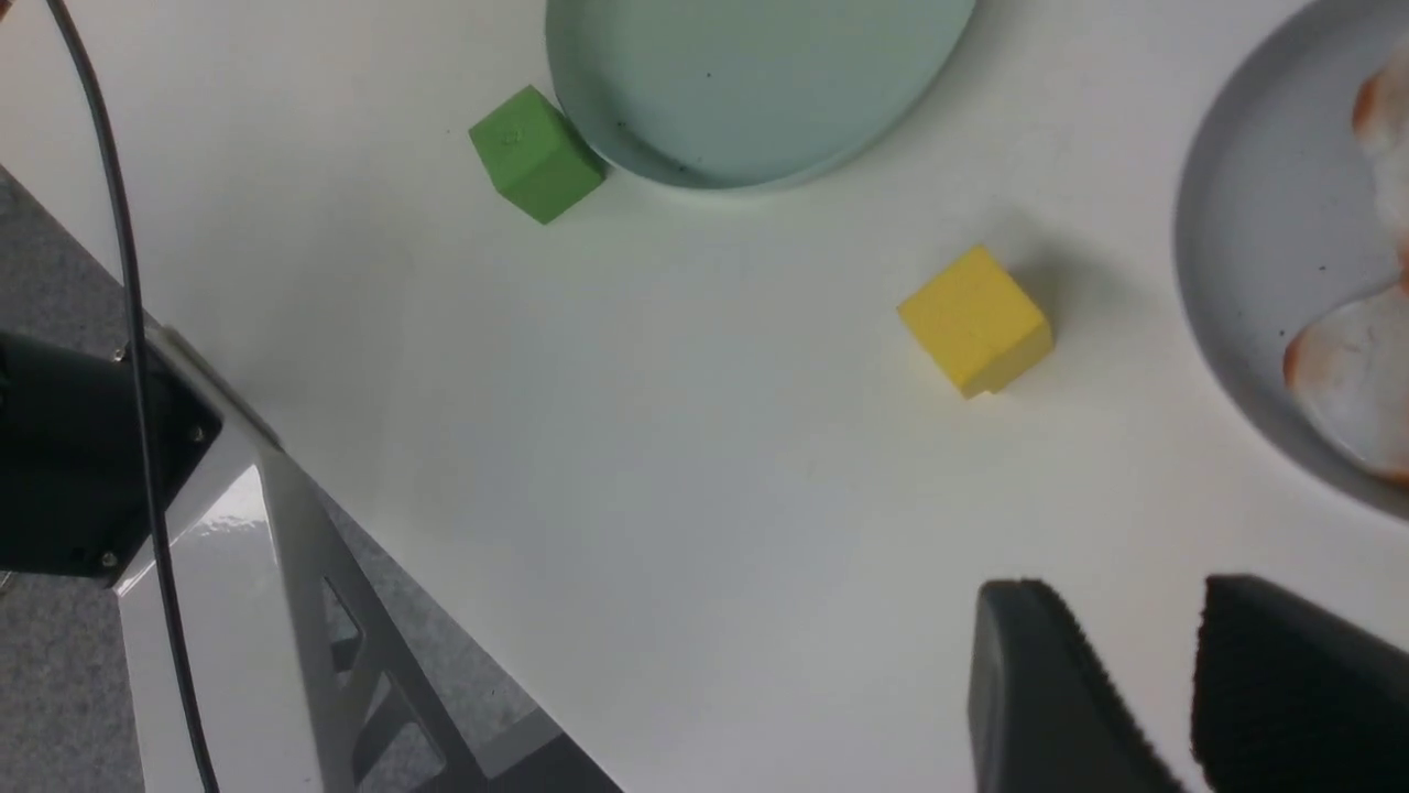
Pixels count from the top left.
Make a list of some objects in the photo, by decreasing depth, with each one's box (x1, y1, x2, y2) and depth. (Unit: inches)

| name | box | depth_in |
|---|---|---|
| light green plate | [546, 0, 975, 189] | 16.4 |
| green cube | [469, 86, 604, 224] | 15.8 |
| gray plate | [1175, 0, 1409, 518] | 12.6 |
| yellow cube | [897, 247, 1053, 399] | 12.5 |

